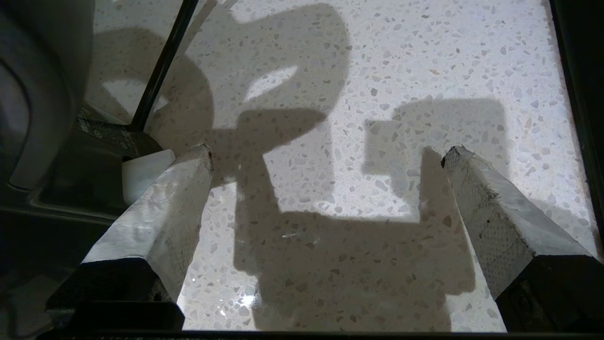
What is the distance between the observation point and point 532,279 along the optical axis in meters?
0.075

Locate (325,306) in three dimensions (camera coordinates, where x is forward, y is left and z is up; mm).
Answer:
(137, -10, -59)

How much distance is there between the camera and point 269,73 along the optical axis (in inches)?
7.06

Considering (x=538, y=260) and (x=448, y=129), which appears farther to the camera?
(x=448, y=129)

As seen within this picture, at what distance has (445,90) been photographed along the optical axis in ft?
0.510

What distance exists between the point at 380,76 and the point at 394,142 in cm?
3.9

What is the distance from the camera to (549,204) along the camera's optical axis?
5.12 inches

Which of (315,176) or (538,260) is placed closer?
(538,260)

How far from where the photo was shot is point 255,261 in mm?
149

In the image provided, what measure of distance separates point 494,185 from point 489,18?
0.115 metres

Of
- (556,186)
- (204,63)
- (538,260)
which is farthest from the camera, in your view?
(204,63)

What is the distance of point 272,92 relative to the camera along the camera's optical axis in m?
0.175

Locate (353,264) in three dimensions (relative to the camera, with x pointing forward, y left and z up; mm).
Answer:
(140, -23, -41)

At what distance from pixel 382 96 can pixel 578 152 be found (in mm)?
90

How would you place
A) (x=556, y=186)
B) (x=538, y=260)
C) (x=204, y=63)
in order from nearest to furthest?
(x=538, y=260) → (x=556, y=186) → (x=204, y=63)

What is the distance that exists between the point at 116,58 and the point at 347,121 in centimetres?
16.3

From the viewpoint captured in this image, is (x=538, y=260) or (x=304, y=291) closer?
(x=538, y=260)

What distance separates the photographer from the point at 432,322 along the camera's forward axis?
0.126 meters

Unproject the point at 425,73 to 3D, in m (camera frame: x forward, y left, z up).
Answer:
(0.161, -0.065, 0.053)

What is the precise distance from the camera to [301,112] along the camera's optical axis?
0.168m

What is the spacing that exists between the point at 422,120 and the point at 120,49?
200mm

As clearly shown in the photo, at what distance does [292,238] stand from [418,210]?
0.061 metres

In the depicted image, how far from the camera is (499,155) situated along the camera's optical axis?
141 mm
